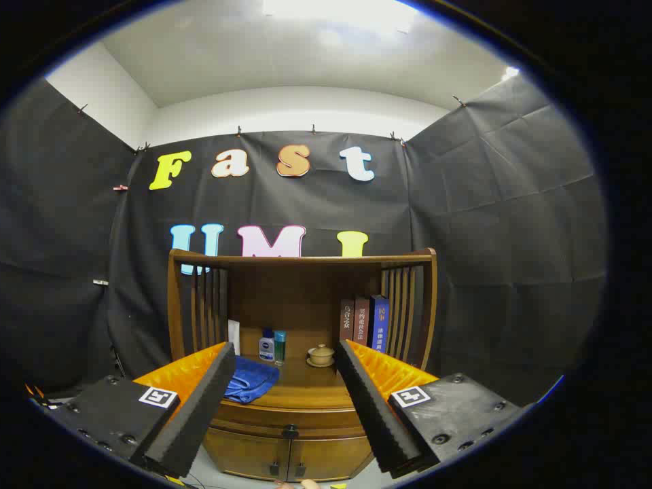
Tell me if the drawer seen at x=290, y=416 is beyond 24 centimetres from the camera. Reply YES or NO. YES
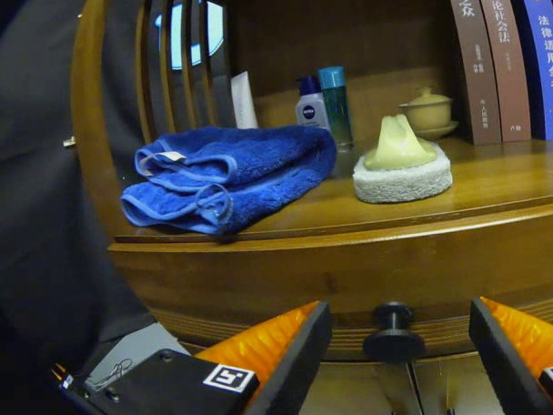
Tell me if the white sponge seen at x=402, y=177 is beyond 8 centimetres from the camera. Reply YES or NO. YES
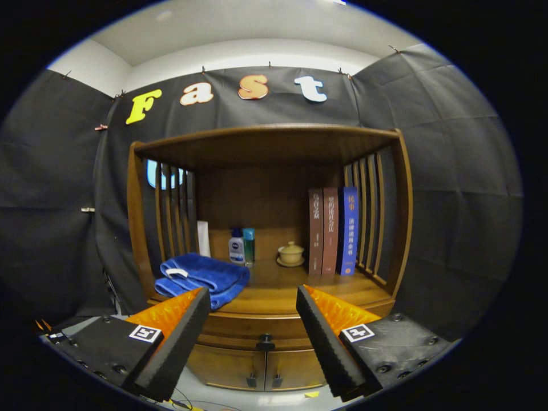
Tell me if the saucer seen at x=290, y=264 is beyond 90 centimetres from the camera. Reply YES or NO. NO
